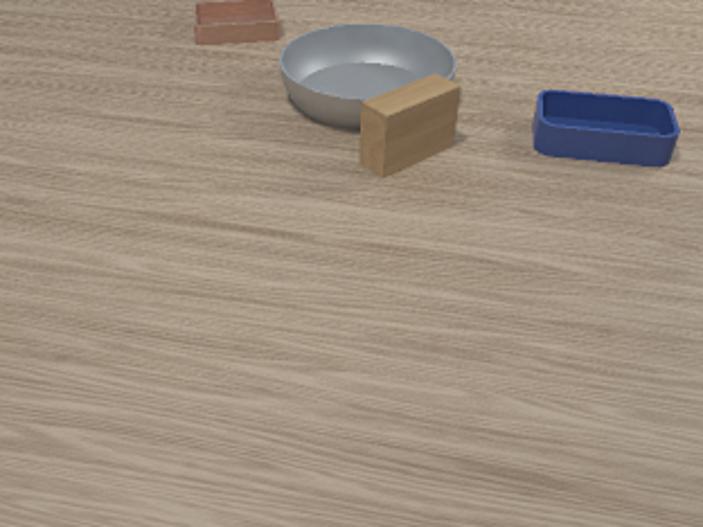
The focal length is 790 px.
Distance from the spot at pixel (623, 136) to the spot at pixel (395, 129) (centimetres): 16.2
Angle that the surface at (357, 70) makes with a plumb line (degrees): 87
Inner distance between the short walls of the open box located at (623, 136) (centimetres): 8.9
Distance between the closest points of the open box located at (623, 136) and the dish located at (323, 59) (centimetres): 6.4
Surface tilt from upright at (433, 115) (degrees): 0
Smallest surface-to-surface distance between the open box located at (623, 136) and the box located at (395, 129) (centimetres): 5.9
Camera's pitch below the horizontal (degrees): 40
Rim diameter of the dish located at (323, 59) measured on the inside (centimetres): 13.6
